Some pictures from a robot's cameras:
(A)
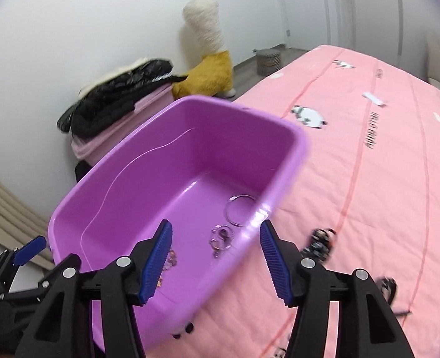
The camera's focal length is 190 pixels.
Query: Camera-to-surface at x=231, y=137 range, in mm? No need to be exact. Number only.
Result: 334
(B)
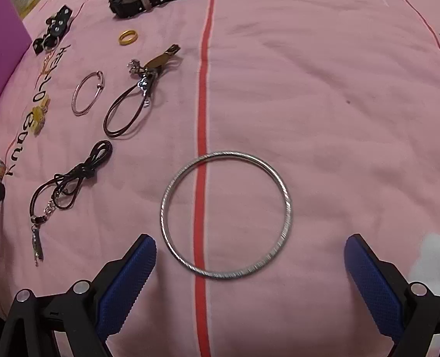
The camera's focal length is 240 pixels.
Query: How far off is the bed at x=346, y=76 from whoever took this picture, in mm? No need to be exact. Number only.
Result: 140
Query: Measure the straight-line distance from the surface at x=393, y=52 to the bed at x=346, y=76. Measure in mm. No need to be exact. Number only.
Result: 66
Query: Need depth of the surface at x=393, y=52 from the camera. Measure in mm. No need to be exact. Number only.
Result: 141
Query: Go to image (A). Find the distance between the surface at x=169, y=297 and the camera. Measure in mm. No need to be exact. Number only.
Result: 293
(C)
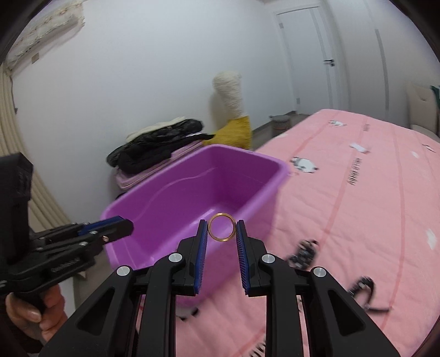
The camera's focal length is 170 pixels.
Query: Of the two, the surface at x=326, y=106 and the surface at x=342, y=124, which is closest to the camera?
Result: surface at x=342, y=124
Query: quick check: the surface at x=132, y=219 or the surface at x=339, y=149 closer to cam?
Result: surface at x=132, y=219
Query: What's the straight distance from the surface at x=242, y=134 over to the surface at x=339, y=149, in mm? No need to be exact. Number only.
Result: 1092
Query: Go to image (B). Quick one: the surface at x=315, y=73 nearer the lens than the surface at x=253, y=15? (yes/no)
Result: Yes.
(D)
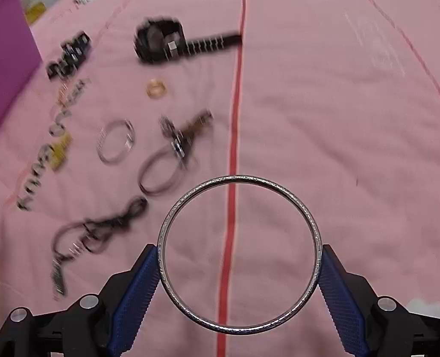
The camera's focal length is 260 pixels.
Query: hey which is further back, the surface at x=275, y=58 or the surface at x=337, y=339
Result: surface at x=275, y=58
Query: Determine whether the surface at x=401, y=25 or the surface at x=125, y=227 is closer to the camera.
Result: surface at x=125, y=227
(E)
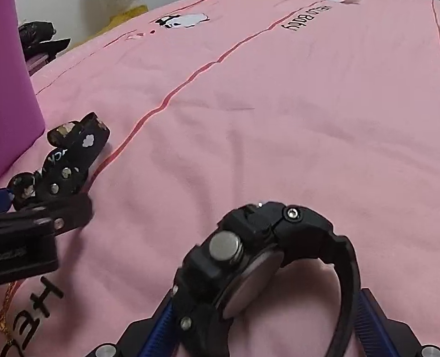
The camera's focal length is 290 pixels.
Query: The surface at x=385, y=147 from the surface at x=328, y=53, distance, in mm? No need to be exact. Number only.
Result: 162
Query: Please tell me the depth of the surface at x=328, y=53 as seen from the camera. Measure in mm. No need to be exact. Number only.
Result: 273
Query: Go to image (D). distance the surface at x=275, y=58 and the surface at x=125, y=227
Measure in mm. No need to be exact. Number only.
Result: 234
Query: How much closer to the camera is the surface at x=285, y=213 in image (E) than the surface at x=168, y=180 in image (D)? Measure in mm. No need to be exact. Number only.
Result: 118
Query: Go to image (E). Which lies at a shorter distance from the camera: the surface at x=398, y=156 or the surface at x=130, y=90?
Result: surface at x=398, y=156
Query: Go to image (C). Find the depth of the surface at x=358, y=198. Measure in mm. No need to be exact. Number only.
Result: 390
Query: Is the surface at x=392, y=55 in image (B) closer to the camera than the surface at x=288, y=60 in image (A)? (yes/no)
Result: Yes.
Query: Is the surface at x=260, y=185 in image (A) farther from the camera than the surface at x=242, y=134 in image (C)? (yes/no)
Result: No.
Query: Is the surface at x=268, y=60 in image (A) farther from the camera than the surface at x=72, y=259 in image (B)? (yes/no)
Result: Yes.
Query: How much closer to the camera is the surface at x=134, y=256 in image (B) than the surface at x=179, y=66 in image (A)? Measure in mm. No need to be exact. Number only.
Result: 1368
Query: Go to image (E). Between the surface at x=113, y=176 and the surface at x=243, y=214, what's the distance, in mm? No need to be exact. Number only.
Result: 120
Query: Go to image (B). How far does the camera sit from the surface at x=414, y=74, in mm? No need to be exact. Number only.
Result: 130
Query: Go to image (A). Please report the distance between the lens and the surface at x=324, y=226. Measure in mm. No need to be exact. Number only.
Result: 319
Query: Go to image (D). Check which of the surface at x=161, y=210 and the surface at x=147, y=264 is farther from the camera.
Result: surface at x=161, y=210
